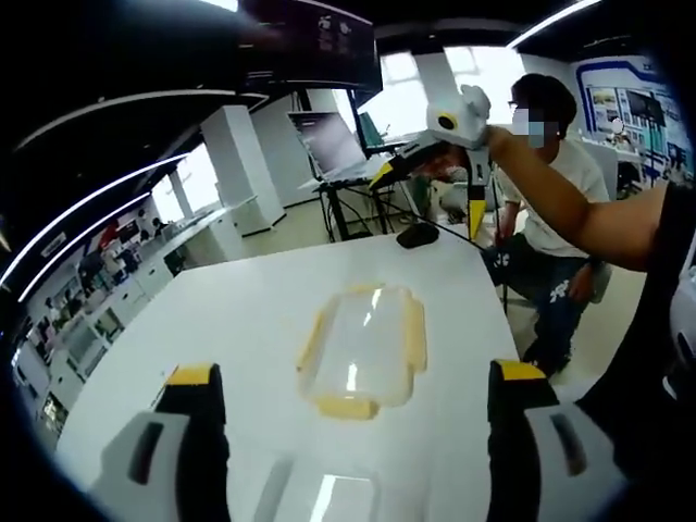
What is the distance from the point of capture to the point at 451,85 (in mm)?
3096

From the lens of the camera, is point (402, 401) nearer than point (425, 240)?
Yes

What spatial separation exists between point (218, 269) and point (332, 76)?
0.794m

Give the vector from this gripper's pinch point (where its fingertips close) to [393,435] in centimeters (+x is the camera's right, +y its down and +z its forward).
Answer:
(4.2, 12.3, 5.2)

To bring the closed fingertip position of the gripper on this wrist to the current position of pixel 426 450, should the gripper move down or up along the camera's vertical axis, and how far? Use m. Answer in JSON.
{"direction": "down", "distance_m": 0.128}

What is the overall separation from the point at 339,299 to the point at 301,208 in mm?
4565

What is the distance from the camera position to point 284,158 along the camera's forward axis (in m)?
4.388

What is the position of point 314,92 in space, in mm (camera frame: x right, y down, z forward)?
(-774, -3348, 3658)

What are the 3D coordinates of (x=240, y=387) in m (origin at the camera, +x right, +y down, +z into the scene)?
(-0.165, 0.187, 0.269)

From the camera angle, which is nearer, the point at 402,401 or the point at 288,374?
the point at 402,401

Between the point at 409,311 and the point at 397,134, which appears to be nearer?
the point at 409,311

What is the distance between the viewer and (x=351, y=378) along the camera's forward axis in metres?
0.248

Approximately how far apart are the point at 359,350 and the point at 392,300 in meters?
0.102

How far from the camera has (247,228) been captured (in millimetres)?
4052

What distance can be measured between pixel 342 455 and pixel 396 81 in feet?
15.811

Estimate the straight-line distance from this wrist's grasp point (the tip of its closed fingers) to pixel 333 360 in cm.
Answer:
17.8

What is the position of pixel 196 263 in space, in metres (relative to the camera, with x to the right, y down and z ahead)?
(-2.232, 0.049, 2.708)

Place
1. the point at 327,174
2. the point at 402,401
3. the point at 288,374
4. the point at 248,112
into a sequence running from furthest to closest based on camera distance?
the point at 248,112, the point at 327,174, the point at 288,374, the point at 402,401

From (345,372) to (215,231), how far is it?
2816mm

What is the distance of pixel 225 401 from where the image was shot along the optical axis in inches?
9.78

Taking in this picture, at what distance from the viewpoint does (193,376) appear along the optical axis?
74 mm

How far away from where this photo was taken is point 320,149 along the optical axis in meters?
0.637

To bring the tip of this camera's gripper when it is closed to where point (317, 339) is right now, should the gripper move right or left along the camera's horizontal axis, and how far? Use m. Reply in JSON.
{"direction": "left", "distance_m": 0.050}

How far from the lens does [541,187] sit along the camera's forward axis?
0.249 m

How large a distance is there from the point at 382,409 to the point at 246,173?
13.776 ft

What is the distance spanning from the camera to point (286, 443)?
0.187 meters

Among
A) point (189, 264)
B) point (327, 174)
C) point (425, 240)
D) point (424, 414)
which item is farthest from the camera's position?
point (189, 264)
